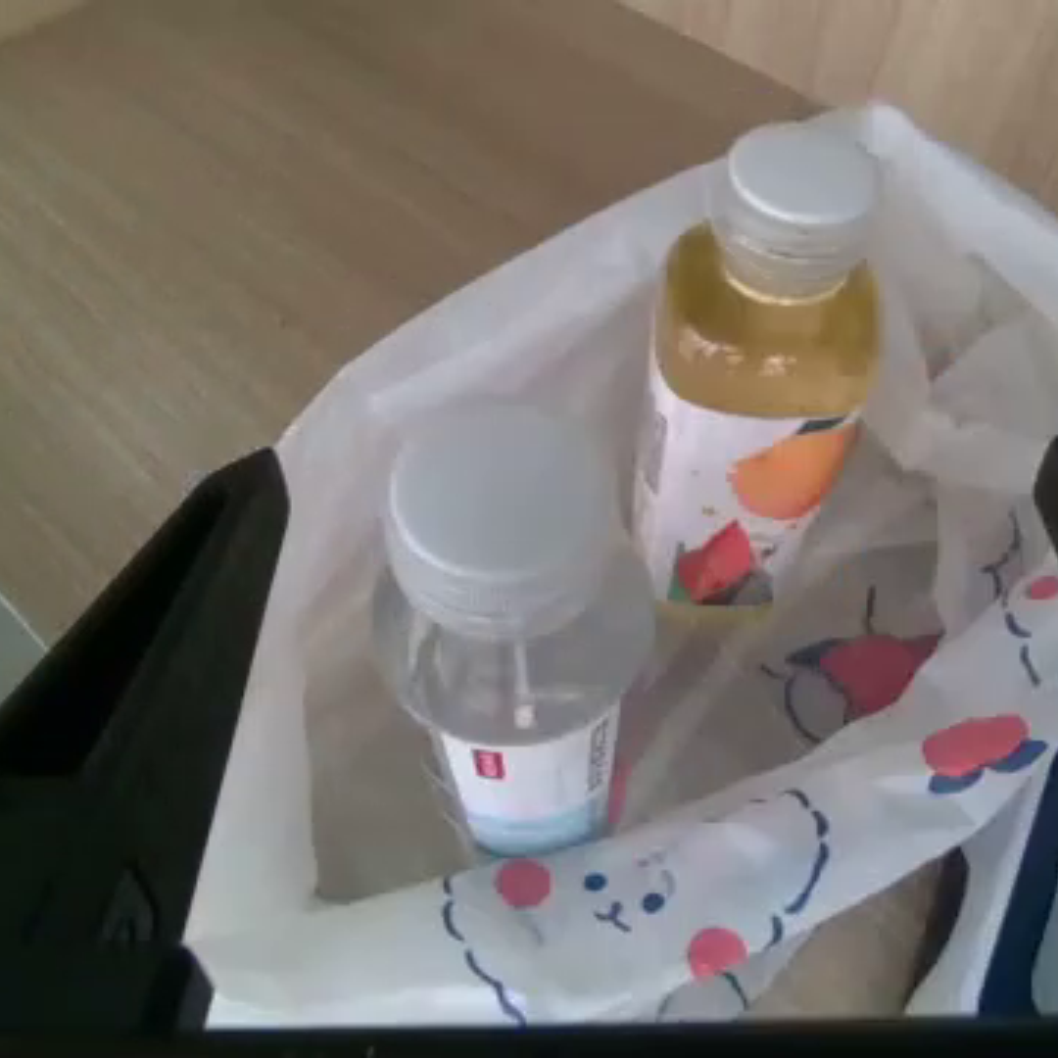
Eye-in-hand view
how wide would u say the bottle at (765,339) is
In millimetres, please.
59mm

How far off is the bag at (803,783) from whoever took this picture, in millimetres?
233mm

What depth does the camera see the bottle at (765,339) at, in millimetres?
245mm

